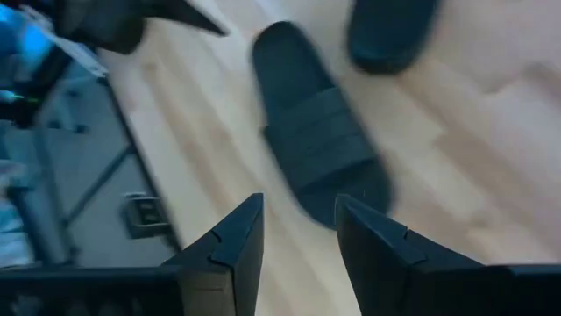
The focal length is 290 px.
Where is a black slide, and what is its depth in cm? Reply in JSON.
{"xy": [328, 159], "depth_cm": 25.4}
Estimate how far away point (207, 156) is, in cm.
37.5
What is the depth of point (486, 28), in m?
0.245
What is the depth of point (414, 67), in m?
0.269
